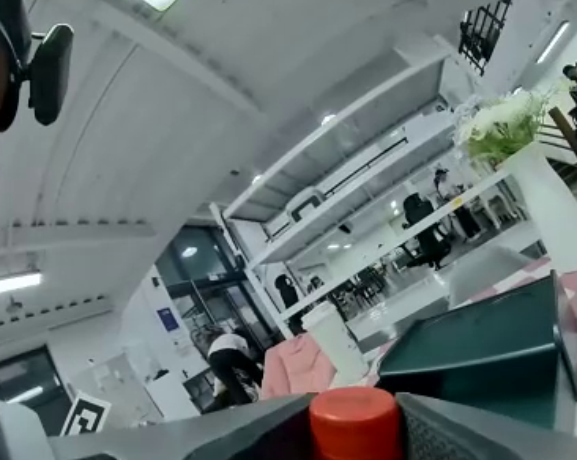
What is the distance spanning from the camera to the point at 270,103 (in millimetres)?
2359

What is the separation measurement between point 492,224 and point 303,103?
12.005 feet

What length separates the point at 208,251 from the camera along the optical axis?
645.7 centimetres

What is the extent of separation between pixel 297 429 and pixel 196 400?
4670mm

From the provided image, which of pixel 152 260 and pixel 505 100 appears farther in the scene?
pixel 152 260

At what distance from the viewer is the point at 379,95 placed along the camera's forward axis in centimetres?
136.6

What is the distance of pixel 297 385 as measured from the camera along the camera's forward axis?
131.2 centimetres

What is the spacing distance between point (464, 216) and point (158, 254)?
491.1 cm

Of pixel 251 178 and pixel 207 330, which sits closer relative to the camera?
pixel 207 330

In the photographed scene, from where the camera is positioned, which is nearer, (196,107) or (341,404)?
(341,404)

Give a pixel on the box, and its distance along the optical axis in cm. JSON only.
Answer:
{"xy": [480, 341], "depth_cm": 18.0}

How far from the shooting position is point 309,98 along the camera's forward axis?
2332 mm

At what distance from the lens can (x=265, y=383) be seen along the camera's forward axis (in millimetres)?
1393

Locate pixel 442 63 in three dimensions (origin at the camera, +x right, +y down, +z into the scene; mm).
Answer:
(917, -1175, 1250)

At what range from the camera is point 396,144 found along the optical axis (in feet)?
17.658

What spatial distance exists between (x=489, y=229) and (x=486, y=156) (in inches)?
167.68

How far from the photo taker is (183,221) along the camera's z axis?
9.962ft

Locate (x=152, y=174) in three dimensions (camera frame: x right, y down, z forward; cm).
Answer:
(-140.5, -59.5, 245.1)
